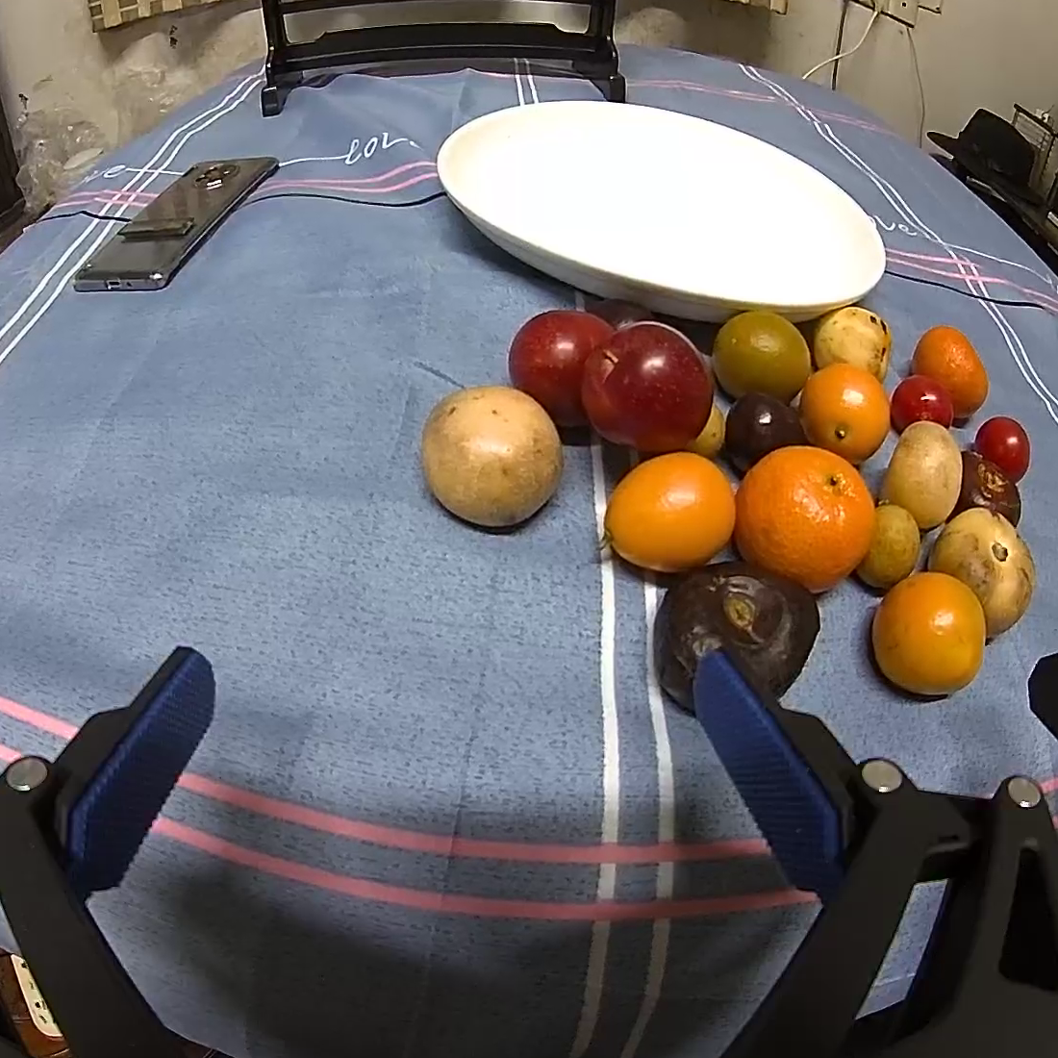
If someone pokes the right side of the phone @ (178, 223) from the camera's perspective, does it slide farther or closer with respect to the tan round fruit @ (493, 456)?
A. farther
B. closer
A
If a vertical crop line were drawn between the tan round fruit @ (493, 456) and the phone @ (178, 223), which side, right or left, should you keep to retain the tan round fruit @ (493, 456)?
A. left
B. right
B
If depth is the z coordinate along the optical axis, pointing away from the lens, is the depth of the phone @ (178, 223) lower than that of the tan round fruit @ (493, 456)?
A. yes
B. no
B
